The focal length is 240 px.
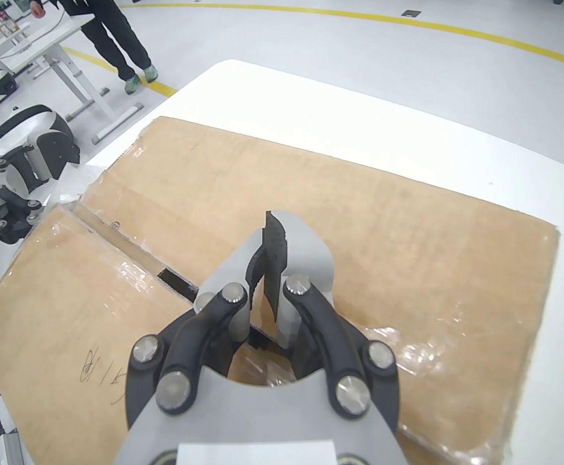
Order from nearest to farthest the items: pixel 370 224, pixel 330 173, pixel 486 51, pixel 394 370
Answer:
pixel 394 370
pixel 370 224
pixel 330 173
pixel 486 51

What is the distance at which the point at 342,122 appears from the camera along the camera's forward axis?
0.402 meters

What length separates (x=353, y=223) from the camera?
0.132m

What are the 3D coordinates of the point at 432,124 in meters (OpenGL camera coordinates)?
(0.227, 0.163, -0.357)

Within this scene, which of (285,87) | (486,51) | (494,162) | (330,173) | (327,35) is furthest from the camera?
(327,35)

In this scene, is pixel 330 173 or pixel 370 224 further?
pixel 330 173

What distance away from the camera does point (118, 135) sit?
158.3 cm

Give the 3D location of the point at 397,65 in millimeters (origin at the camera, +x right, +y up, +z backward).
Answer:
(688, 999, -1391)

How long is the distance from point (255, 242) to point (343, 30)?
2219 millimetres

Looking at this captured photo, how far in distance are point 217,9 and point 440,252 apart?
3.421 m

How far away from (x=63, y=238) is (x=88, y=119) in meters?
2.340

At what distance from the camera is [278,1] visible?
2181 mm

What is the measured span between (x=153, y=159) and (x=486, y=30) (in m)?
2.248

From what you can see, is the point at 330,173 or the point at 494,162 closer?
the point at 330,173

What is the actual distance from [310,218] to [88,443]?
0.160 m

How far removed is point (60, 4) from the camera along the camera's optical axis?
1.299 metres

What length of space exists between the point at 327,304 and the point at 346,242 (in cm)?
5.5

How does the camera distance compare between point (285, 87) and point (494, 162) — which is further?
point (285, 87)

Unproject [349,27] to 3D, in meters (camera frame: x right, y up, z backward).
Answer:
(0.500, 1.514, -1.691)

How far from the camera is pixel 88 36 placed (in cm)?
148.3

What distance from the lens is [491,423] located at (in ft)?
0.271

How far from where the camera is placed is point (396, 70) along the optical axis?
1.374 metres

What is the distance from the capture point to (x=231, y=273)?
94 millimetres
